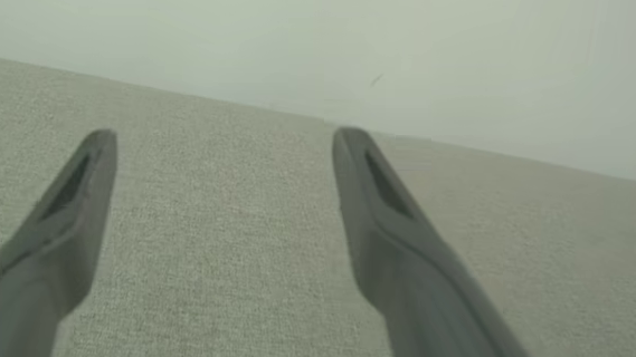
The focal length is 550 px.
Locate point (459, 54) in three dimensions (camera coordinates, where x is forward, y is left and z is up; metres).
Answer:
(0.712, -0.177, 0.160)

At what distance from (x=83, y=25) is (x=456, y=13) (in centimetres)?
45.5

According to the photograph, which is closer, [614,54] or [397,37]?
[397,37]

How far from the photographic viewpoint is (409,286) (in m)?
0.08

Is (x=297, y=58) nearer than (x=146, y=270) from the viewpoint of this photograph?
No

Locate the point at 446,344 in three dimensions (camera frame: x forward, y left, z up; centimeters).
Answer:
(7.2, -1.6, -2.0)

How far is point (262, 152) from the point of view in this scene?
40.6 cm

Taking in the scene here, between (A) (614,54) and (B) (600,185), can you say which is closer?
(B) (600,185)

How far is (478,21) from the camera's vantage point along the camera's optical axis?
694 millimetres

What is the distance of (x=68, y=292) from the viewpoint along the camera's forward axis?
3.10 inches

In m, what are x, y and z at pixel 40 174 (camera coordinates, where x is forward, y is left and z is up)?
(0.299, 0.164, 0.002)

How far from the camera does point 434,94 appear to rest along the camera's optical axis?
73.3 centimetres

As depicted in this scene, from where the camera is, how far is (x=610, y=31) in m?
0.74

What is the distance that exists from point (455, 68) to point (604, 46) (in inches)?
7.68

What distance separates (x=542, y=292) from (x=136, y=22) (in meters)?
0.49

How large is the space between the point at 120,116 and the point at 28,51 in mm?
304

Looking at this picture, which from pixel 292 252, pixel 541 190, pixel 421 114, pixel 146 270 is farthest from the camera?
pixel 421 114

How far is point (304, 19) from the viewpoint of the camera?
0.65 m

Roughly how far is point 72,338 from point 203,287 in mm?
69

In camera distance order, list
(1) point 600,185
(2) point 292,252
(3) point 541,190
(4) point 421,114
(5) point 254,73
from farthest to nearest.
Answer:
(4) point 421,114 > (5) point 254,73 > (1) point 600,185 > (3) point 541,190 > (2) point 292,252

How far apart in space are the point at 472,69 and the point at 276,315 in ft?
1.78

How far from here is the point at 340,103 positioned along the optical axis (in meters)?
0.71

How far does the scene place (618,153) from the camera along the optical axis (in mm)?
839
